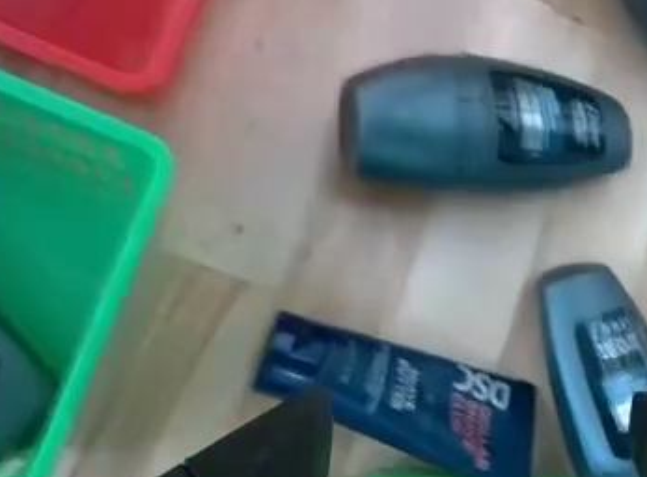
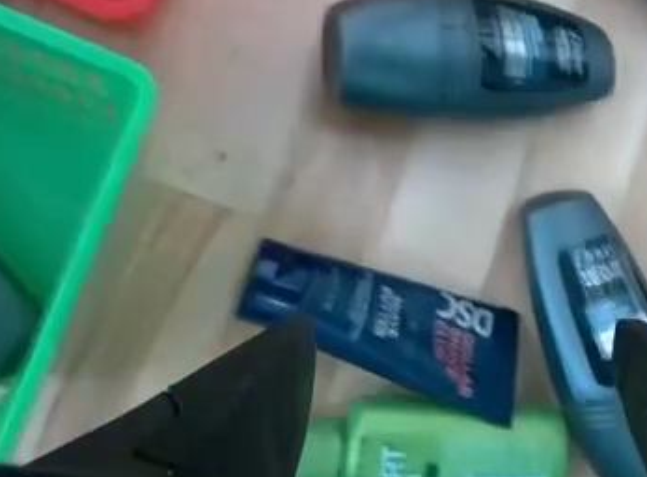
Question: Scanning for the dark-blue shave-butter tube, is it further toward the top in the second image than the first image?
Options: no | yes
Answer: yes

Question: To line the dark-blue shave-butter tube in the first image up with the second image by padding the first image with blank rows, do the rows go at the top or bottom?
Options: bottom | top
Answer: bottom

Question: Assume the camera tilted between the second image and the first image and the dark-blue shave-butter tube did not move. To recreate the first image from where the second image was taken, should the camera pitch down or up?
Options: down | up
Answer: up

